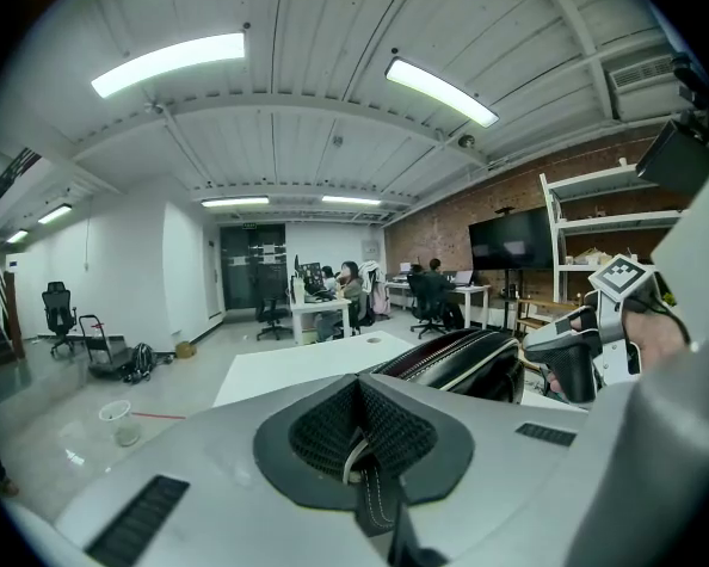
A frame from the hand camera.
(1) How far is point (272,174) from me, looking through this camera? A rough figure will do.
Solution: 109 inches
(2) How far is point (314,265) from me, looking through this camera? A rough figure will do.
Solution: 69 inches
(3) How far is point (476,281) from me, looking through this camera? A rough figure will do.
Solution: 108 inches
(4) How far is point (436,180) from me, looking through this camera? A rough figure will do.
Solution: 128 inches
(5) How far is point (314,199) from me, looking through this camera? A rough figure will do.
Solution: 155 inches
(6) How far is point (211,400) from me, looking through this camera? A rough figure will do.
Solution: 49 inches
